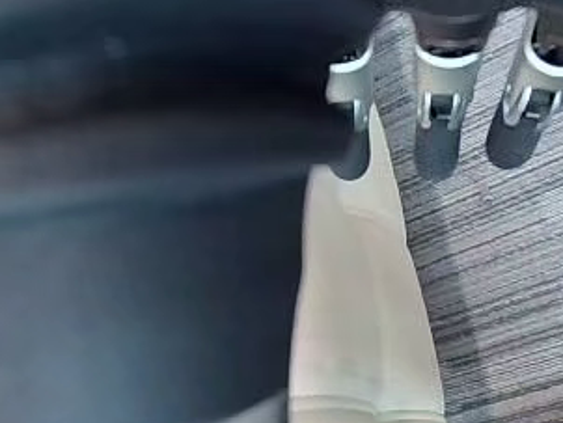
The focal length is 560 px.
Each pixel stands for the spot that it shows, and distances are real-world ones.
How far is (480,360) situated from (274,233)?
593 millimetres

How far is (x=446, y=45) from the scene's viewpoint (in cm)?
12.3

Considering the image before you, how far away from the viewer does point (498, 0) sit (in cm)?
8.3

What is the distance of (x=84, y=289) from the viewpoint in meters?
0.059

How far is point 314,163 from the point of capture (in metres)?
0.065

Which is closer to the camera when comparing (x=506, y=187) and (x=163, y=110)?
(x=163, y=110)

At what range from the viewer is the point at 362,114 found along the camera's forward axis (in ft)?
0.460

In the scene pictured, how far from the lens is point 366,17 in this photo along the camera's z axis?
0.221 feet

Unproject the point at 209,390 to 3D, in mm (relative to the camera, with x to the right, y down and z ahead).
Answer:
(-8, 20, 62)

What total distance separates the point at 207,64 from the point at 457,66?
0.310 ft

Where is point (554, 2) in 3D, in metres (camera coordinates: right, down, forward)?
(0.041, -0.031, 0.084)

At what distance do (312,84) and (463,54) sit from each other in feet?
0.256

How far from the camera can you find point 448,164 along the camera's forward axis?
0.567ft

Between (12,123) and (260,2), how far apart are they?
0.026 m

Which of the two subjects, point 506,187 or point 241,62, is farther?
point 506,187

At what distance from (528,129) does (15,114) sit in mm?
134

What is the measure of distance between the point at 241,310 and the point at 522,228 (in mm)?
618

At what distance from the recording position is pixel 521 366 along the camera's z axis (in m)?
0.564

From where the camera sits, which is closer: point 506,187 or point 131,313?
point 131,313

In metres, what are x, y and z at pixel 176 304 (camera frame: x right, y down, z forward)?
(-0.011, 0.010, 0.060)

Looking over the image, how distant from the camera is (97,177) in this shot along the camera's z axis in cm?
5.6
